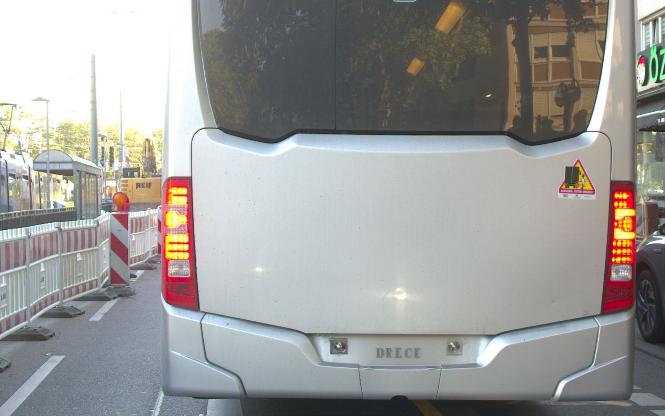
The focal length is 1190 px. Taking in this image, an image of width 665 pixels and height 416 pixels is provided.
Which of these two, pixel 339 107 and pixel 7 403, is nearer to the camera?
pixel 339 107

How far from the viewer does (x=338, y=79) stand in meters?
6.06

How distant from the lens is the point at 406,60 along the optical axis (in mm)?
6031

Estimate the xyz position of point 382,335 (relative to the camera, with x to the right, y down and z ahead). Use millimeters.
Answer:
(265, 670, 6074)

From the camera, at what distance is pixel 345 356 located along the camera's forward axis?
6.07 m

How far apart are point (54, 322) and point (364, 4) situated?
8701mm

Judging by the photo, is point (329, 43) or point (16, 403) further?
point (16, 403)

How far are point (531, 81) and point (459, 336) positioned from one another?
134cm

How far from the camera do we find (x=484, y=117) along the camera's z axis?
6.08m

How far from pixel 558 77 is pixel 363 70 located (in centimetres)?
101

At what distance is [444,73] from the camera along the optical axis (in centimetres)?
606

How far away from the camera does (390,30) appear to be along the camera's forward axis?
6075mm

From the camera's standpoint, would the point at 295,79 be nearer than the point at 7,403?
Yes

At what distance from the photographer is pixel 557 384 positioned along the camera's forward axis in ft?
19.8

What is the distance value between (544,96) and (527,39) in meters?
0.30

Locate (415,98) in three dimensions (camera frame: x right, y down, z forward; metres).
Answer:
(0.43, -0.53, 6.01)

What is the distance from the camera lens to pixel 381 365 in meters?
6.04

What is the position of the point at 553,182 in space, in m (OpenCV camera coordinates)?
(1.14, -0.11, 6.07)

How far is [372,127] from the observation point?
6.07 metres

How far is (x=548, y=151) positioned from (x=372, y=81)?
37.8 inches

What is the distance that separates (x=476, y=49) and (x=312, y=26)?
85 cm
